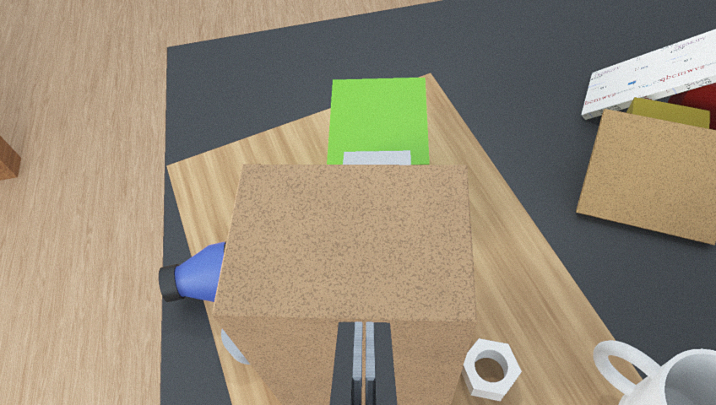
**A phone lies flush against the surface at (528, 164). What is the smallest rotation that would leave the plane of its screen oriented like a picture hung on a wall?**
Approx. 90°

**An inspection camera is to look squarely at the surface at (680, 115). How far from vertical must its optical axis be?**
Approx. 0°

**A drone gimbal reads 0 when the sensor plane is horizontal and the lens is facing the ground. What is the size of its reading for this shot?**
Approx. 33°

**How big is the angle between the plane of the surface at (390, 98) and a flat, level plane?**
Approx. 0°

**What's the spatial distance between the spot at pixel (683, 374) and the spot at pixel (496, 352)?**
Approx. 0.13 meters

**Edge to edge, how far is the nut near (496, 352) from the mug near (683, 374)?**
Approx. 0.05 meters

